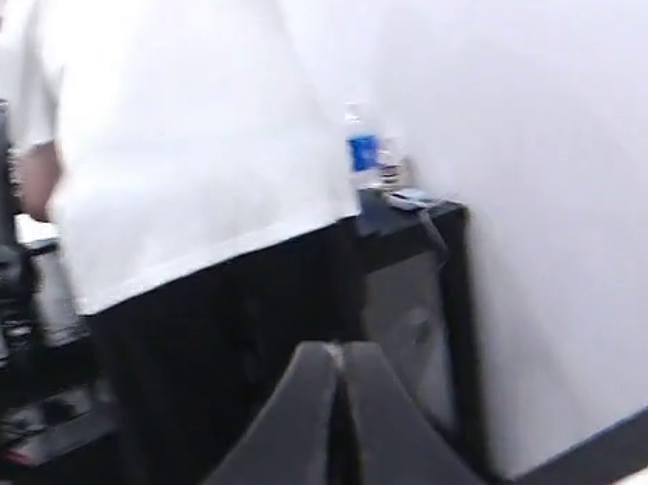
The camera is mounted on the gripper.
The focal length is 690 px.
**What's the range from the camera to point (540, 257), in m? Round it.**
Approximately 1.2 m.

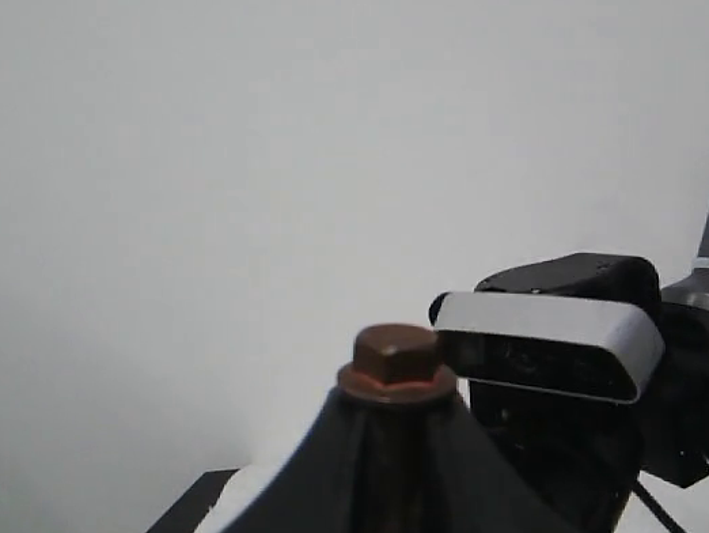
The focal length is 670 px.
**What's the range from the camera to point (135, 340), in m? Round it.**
Approximately 0.9 m.

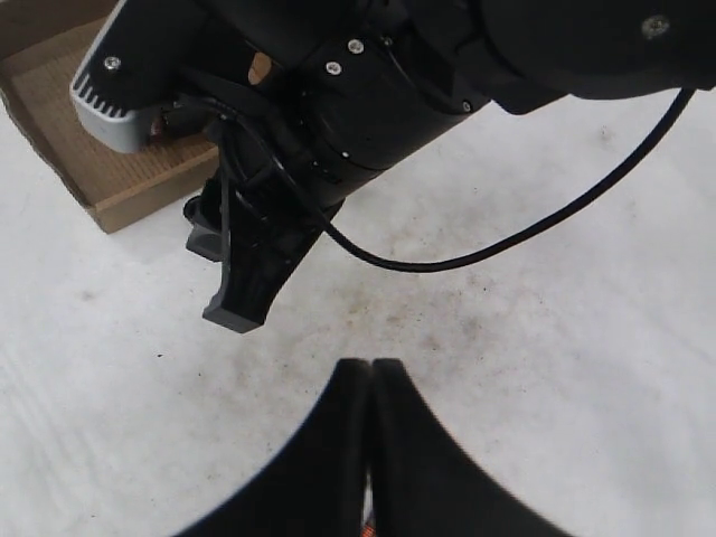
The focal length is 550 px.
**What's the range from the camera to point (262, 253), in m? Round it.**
Approximately 0.2 m.

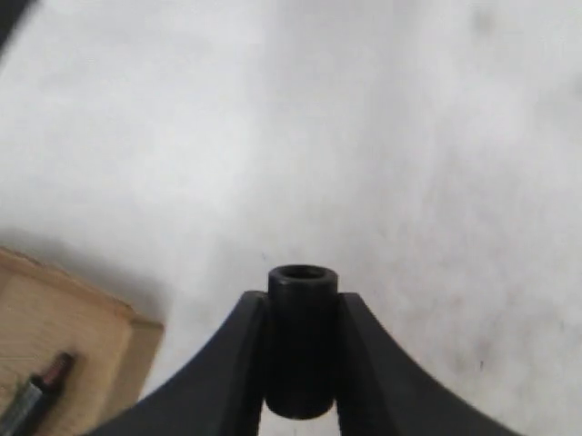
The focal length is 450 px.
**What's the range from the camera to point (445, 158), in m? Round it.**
Approximately 0.3 m.

